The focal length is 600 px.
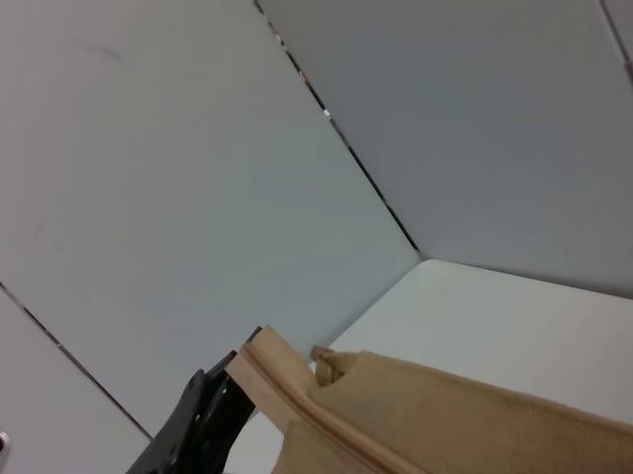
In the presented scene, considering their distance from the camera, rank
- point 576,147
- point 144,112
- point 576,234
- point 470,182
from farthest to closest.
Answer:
point 144,112
point 470,182
point 576,234
point 576,147

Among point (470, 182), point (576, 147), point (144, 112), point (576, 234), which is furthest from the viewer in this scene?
point (144, 112)

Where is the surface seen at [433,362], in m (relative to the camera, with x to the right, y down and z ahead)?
(0.109, 0.123, 0.594)

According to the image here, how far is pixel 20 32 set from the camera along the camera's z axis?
607 mm

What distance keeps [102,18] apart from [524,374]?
0.544 meters

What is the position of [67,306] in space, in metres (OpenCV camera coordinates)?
(-0.278, 0.074, 0.657)

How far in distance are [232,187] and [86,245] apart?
6.78 inches

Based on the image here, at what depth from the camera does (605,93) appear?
0.393 metres

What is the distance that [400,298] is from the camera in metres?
0.739

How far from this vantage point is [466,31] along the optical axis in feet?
1.479

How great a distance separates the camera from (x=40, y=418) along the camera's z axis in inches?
26.09

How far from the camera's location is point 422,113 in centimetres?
56.6

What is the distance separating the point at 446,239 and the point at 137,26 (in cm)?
41.6

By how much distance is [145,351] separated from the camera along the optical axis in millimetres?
693

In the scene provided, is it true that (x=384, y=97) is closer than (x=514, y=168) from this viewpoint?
No

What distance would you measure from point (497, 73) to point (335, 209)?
32.4 cm

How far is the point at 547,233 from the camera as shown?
0.546 meters

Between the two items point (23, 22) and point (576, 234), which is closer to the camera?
point (576, 234)

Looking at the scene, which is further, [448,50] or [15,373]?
[15,373]

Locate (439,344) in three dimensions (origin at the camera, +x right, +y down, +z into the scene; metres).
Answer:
(0.119, 0.108, 0.613)

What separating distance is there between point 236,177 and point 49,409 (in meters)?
0.330

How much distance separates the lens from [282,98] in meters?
0.710

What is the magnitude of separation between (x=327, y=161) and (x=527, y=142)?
11.75 inches
